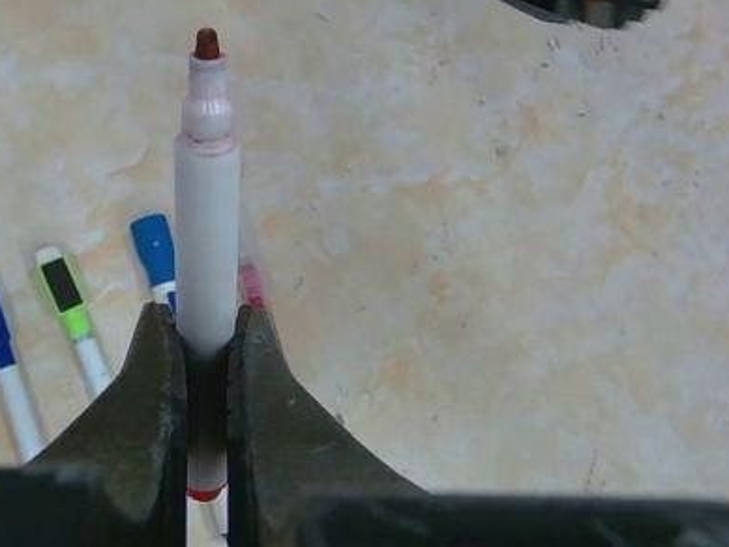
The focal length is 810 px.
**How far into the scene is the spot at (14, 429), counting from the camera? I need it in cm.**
31.3

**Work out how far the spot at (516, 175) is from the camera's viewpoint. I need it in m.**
0.445

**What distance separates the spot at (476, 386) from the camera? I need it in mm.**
408

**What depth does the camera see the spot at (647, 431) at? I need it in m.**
0.441

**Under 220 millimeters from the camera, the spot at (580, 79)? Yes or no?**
No

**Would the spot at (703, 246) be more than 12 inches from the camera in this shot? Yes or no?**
Yes

